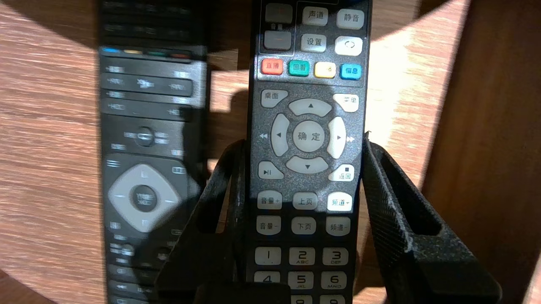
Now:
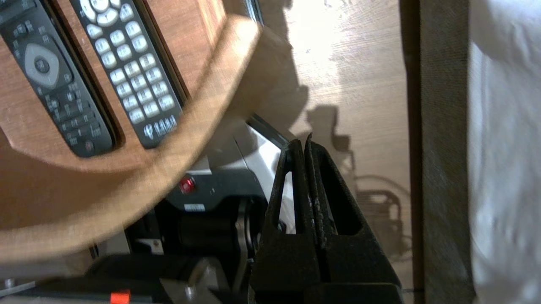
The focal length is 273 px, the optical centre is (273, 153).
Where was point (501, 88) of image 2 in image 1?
out of view
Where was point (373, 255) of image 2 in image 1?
on the gripper
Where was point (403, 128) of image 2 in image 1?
hidden
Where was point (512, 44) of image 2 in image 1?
out of view
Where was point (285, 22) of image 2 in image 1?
hidden
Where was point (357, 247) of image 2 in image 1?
on the gripper
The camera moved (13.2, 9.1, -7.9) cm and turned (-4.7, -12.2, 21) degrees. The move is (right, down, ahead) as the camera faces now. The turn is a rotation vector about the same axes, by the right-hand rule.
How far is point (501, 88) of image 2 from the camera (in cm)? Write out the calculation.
Same point in image 1: out of view, so can't triangulate
Depth ≈ 27.7 cm
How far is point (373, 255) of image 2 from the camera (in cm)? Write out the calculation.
Same point in image 1: it moves with the camera, so can't triangulate
Depth ≈ 7.3 cm
